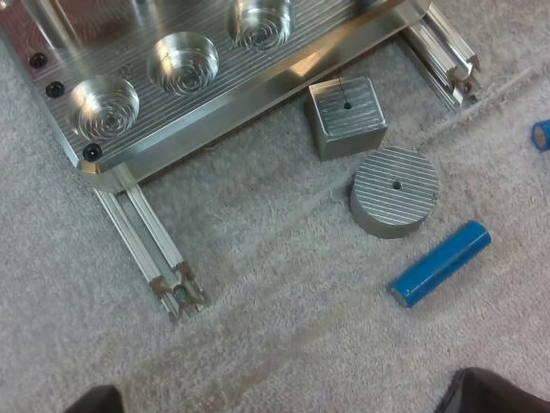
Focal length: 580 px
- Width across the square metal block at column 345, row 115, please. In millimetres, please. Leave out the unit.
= 45
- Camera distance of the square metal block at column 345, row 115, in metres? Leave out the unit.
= 0.355
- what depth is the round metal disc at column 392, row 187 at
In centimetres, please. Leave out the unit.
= 34.3
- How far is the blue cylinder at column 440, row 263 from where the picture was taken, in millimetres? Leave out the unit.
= 342
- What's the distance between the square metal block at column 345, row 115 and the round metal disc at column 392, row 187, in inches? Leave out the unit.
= 2.1
